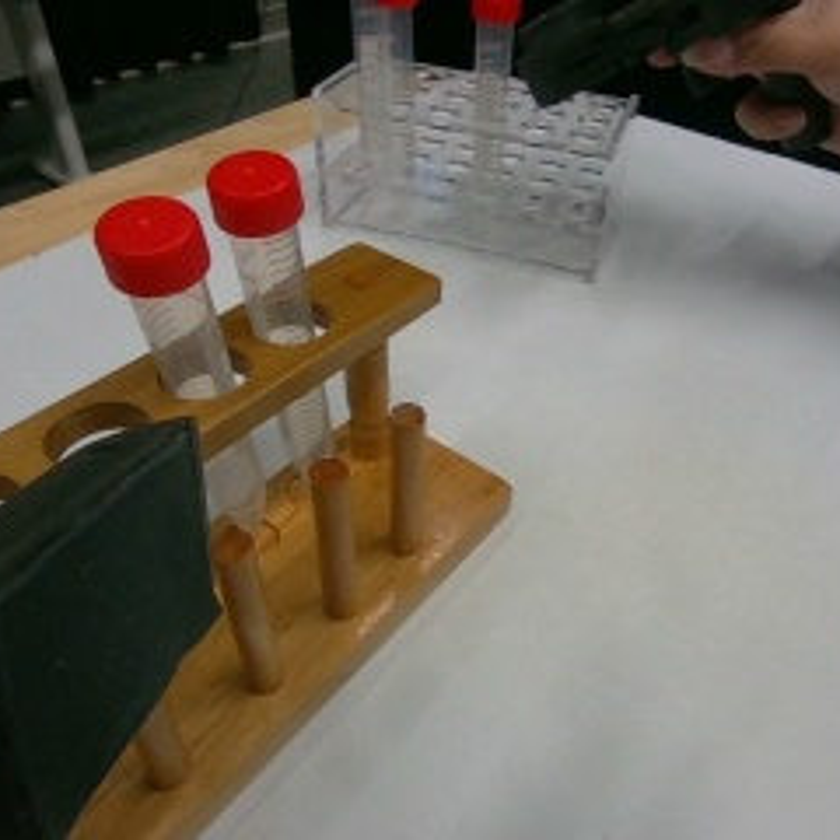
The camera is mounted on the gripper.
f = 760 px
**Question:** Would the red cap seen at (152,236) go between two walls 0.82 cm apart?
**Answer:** No

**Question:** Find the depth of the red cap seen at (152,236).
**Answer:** I'd say 0.151 m.

